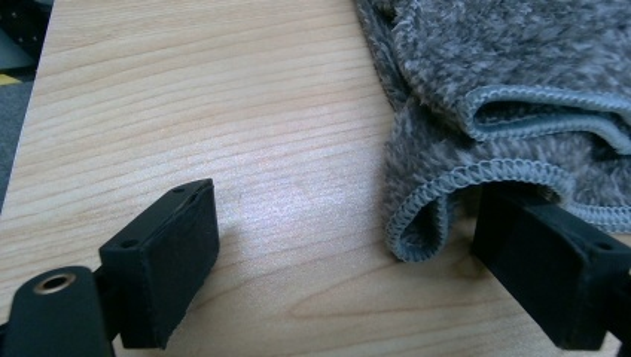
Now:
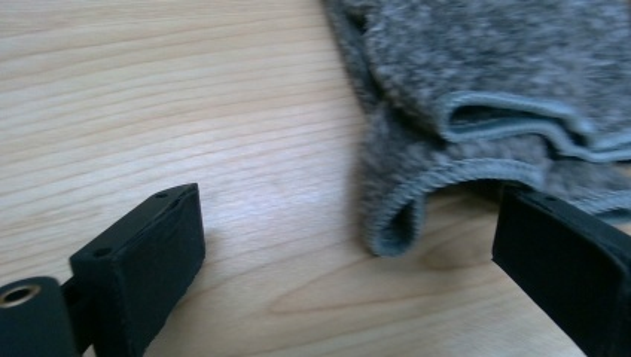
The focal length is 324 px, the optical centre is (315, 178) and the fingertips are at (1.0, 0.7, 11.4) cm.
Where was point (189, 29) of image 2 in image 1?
[221, 33]
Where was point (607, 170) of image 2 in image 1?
out of view
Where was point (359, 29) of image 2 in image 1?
[388, 23]
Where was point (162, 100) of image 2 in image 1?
[194, 104]
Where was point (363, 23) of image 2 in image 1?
[393, 17]
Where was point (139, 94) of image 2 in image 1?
[173, 99]
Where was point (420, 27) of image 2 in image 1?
[454, 18]
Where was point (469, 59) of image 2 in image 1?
[505, 50]
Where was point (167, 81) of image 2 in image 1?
[199, 85]
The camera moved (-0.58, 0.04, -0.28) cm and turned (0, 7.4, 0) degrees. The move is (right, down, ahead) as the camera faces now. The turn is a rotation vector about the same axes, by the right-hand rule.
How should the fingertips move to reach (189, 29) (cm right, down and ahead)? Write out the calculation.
In image 1: (221, 33)
Lens distortion: small
Corrected for the turn = (221, 33) rotated by (0, -7.4, 0) degrees = (174, 26)
Parallax in x = 174 - 189 = -15 px
Pixels from centre = 174 - 315 = -141 px
Depth = (focal length * move right - pixels from centre * move ahead) / parallax = (324 * (-0.58) - (-141) * (-0.28)) / (-15) = (-187.92 - 39.48) / (-15) = -227.4 / (-15) = 15.2 cm
Right of the camera = (x - centre x) * depth / focal length = (189 - 315) * 15.2 / 324 = -5.9 cm
Down from the camera = (y - centre y) * depth / focal length = (29 - 178) * 15.2 / 324 = -7.0 cm
Offset = (right, down, depth) - fingertips = (-5.9, -7.0, 15.2) - (1.0, 0.7, 11.4) = (-6.9, -7.7, 3.8) cm
Between the fingers? no
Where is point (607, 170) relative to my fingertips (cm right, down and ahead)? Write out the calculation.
In image 1: out of view, so can't triangulate
Depth by eye ~ 10.9 cm
Right of the camera = (x - centre x) * depth / focal length = (607 - 315) * 10.9 / 324 = 9.8 cm
Down from the camera = (y - centre y) * depth / focal length = (170 - 178) * 10.9 / 324 = -0.3 cm
Offset = (right, down, depth) - fingertips = (9.8, -0.3, 10.9) - (1.0, 0.7, 11.4) = (8.8, -1.0, -0.5) cm
Between the fingers? no
